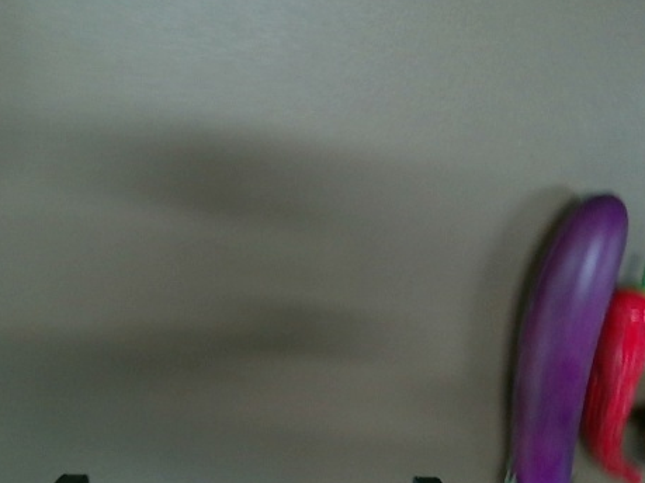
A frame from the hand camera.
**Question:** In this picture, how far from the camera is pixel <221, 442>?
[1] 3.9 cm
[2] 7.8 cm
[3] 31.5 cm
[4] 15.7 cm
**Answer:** 3

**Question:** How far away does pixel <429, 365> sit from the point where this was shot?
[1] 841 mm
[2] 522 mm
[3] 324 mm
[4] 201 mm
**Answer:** 3

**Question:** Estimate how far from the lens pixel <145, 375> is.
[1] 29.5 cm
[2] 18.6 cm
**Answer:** 1

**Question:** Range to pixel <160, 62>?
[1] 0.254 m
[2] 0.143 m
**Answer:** 1

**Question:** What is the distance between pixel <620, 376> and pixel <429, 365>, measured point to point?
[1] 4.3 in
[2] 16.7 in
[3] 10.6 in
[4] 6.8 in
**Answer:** 1

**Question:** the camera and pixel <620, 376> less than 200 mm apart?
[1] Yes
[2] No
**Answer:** 2

